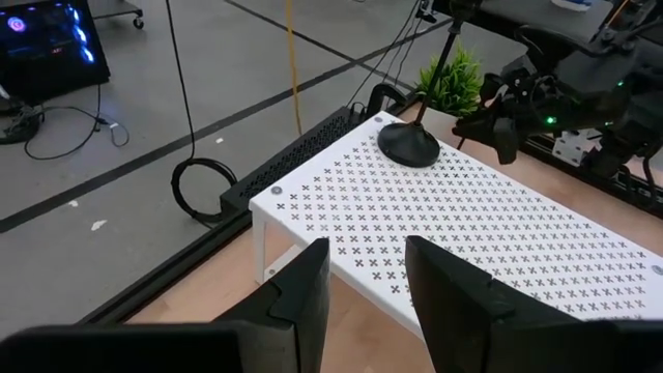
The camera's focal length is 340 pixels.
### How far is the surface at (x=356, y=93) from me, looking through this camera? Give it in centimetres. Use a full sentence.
The surface at (x=356, y=93) is at a depth of 250 centimetres.

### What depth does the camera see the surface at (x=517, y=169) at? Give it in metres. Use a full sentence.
The surface at (x=517, y=169) has a depth from the camera of 0.62 metres.

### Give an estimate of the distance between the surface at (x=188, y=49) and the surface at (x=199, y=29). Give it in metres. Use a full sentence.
The Euclidean distance from the surface at (x=188, y=49) to the surface at (x=199, y=29) measures 0.39 metres.

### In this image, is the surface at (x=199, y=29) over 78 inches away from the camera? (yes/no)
yes

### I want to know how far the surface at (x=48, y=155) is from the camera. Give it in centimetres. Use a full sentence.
The camera sees the surface at (x=48, y=155) at a depth of 156 centimetres.

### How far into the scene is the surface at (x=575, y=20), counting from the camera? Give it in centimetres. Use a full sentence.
From the viewpoint of this photo, the surface at (x=575, y=20) is 90 centimetres away.

